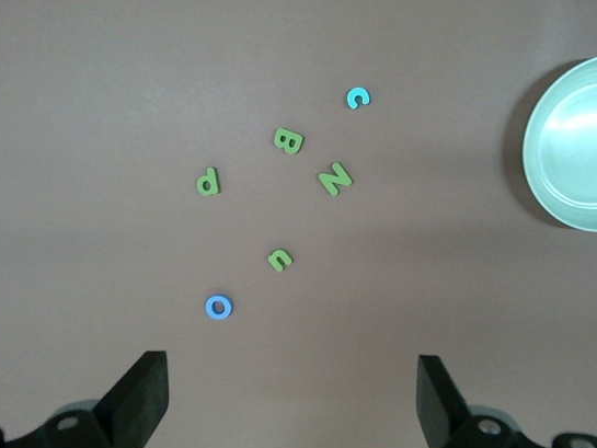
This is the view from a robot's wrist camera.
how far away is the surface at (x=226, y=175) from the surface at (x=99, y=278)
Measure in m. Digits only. 0.216
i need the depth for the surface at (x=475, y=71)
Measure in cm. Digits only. 46.9
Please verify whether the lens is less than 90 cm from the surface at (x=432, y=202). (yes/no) Yes.
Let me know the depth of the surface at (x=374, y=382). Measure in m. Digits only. 0.560
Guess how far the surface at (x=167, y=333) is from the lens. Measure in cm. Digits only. 56.7
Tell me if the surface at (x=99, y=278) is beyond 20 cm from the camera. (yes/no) Yes.
